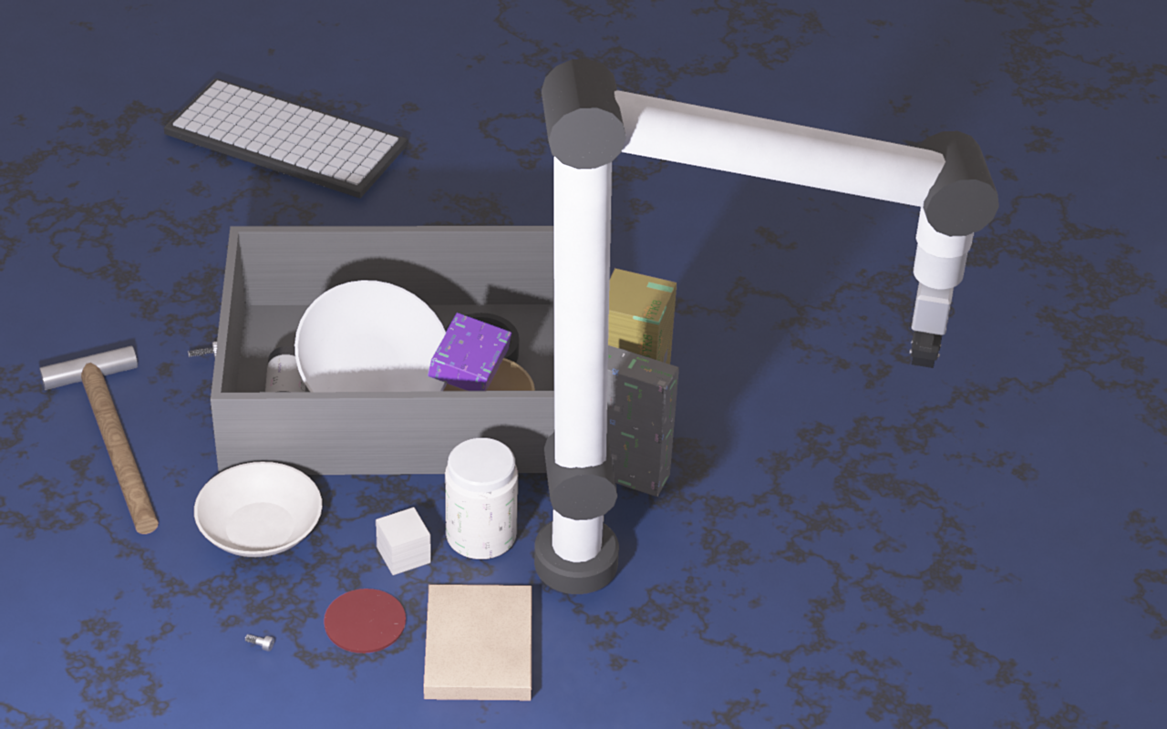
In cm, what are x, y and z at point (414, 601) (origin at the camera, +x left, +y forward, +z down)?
(18.2, 239.2, 25.6)

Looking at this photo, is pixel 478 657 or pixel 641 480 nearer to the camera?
pixel 478 657

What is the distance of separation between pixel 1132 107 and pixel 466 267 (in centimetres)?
102.5

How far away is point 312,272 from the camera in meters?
2.700

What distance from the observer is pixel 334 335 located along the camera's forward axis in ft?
8.476

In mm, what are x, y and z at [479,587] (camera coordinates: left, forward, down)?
(112, 2382, 239)

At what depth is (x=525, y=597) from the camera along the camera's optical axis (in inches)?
93.45

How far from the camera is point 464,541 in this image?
242.1 centimetres

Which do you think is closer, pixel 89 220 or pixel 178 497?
pixel 178 497

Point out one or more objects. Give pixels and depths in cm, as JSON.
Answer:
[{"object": "keyboard", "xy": [286, 138], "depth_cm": 296.5}, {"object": "jar", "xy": [481, 498], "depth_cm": 236.9}]

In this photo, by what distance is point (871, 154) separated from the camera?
81.65 inches

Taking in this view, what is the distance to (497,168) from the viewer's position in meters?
2.956

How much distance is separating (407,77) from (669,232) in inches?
19.14

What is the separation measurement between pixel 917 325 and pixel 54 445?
1010 mm

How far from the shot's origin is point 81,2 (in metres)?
3.210

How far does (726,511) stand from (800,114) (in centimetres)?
77.3

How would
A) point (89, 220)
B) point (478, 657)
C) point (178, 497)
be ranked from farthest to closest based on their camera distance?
1. point (89, 220)
2. point (178, 497)
3. point (478, 657)

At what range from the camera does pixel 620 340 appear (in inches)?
97.77
